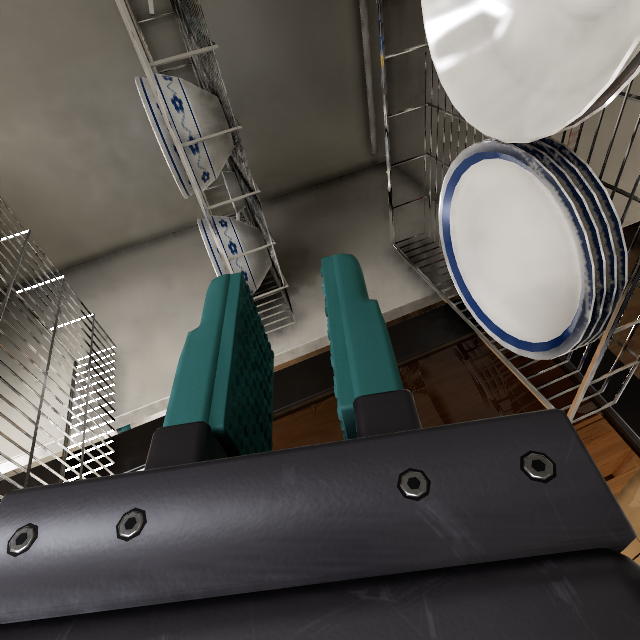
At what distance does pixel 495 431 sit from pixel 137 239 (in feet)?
2.602

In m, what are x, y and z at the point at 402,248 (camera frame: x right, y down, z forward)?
(0.122, -0.106, 0.608)

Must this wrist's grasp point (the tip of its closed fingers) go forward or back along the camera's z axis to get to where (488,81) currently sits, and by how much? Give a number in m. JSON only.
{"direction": "forward", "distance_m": 0.155}

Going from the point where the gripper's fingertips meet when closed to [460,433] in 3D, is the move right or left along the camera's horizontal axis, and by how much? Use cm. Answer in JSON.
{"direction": "right", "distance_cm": 3.0}

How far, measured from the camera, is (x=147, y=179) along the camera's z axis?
0.693 meters

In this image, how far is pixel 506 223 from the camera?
1.196 ft

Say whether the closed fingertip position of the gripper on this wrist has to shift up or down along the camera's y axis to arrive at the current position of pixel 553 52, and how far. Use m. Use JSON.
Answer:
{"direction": "up", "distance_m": 0.165}

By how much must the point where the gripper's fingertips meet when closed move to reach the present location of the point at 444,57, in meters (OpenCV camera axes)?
(0.098, -0.187, 0.165)

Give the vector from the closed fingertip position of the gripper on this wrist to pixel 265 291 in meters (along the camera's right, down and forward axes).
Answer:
(-0.071, -0.038, 0.461)

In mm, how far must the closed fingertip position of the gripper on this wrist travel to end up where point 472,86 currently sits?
256

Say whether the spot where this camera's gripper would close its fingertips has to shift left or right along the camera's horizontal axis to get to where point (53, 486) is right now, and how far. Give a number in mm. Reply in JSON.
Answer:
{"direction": "left", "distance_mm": 37}

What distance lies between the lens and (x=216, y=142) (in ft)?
1.282

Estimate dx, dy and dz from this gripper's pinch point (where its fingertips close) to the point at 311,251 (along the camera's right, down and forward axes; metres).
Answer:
(-0.005, -0.104, 0.512)

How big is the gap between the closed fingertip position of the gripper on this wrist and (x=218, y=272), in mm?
351

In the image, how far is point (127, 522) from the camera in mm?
63

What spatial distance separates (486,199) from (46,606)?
404 millimetres

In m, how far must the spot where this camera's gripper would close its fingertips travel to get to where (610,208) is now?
0.264

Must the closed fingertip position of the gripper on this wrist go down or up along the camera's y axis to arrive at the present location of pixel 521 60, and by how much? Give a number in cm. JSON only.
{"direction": "up", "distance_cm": 17.0}

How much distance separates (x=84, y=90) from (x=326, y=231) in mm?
404

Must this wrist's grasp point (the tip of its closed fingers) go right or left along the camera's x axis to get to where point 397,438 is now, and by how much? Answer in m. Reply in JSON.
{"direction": "right", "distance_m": 0.020}
